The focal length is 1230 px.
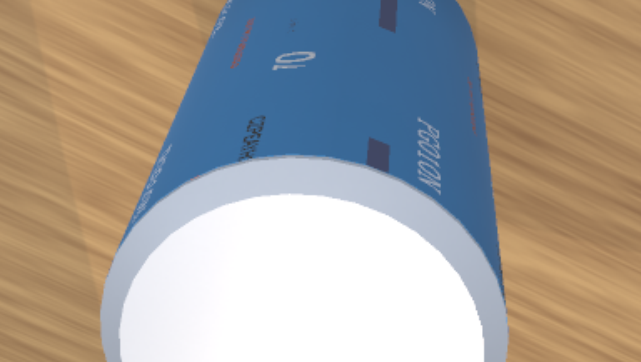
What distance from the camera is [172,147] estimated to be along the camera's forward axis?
0.213 metres

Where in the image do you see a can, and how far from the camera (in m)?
(317, 237), 0.187 m

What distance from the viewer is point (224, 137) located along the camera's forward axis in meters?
0.198

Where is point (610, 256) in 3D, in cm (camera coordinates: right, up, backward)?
(7.6, -2.0, -32.4)

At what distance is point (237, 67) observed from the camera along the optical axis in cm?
22.7

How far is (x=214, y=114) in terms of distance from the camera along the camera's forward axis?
211 millimetres

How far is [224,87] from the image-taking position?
8.69 inches

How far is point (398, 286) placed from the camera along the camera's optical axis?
0.622 ft

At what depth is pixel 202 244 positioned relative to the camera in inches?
7.43

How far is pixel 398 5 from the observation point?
0.254 metres

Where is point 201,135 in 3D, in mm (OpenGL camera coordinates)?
(-20, 7, -205)
